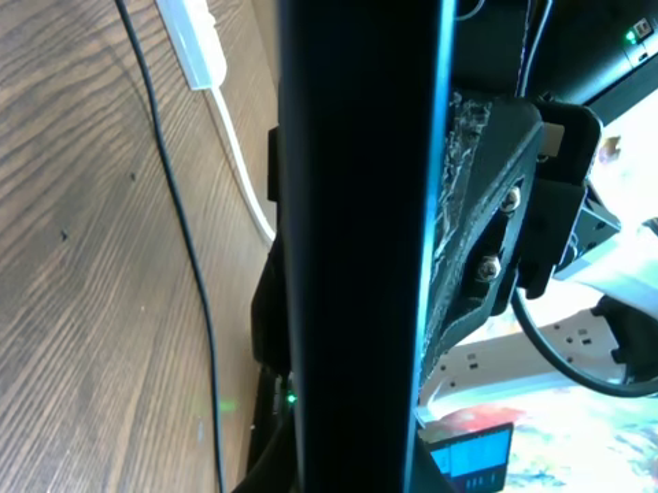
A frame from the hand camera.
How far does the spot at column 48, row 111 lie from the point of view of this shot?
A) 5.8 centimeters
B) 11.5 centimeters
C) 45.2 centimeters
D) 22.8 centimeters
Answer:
D) 22.8 centimeters
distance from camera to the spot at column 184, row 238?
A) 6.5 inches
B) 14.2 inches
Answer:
B) 14.2 inches
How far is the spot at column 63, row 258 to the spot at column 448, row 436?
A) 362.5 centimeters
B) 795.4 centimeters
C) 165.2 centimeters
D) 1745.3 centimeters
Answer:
C) 165.2 centimeters
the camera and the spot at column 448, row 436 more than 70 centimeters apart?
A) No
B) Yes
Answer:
B) Yes
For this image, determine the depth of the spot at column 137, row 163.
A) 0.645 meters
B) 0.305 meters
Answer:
B) 0.305 meters
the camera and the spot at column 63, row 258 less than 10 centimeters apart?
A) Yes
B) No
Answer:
B) No
